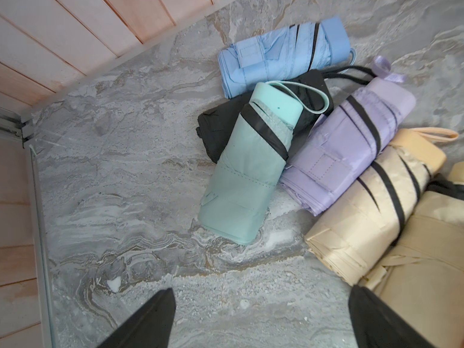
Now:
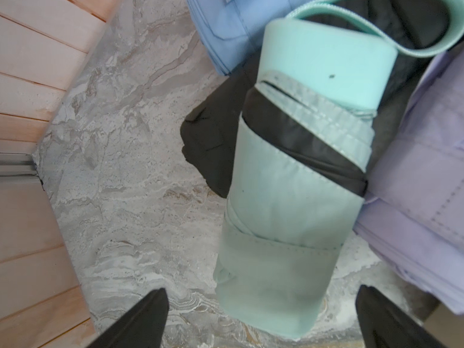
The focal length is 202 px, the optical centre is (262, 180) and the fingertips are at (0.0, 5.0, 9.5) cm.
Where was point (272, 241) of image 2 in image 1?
[242, 174]
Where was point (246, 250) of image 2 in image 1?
[227, 178]
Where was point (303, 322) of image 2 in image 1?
[251, 228]
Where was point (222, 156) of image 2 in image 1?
[221, 136]
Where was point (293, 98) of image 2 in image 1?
[263, 111]
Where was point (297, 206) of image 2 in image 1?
[257, 157]
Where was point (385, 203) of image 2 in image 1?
[294, 167]
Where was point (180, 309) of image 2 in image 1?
[154, 247]
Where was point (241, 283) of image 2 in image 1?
[220, 201]
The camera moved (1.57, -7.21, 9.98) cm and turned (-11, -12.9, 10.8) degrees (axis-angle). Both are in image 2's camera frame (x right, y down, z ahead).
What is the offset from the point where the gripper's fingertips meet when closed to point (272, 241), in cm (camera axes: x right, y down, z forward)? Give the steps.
Same point in image 1: (242, 174)
Lens distortion: small
Corrected for the turn = (242, 174) rotated by (11, 12.9, -10.8) degrees = (283, 134)
Shift in y = 134 − 241 = -107 px
Pixels from centre = 134 − 180 = -46 px
Depth = (focal length × move down − pixels from centre × move ahead) ÷ shift = (202 × (-7.21) − (-46) × 9.98) ÷ (-107) = (-1456.42 − (-459.08)) ÷ (-107) = -997.34 ÷ (-107) = 9.3 cm
Right of the camera ≈ 0.5 cm
Down from the camera ≈ 2.6 cm
Offset = (right, down, depth) − fingertips = (0.5, 2.6, 9.3) − (0.0, 5.0, 9.5) = (0.5, -2.4, -0.2) cm
Between the fingers? no
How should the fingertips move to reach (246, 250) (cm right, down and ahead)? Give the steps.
Same point in image 1: (227, 178)
Lens distortion: small
Corrected for the turn = (227, 178) rotated by (11, 12.9, -10.8) degrees = (269, 141)
Shift in y = 141 − 250 = -109 px
Pixels from centre = 141 − 180 = -39 px
Depth = (focal length × move down − pixels from centre × move ahead) ÷ shift = (202 × (-7.21) − (-39) × 9.98) ÷ (-109) = (-1456.42 − (-389.22)) ÷ (-109) = -1067.2 ÷ (-109) = 9.8 cm
Right of the camera ≈ -0.8 cm
Down from the camera ≈ 3.1 cm
Offset = (right, down, depth) − fingertips = (-0.8, 3.1, 9.8) − (0.0, 5.0, 9.5) = (-0.8, -1.9, 0.3) cm
Between the fingers? maybe
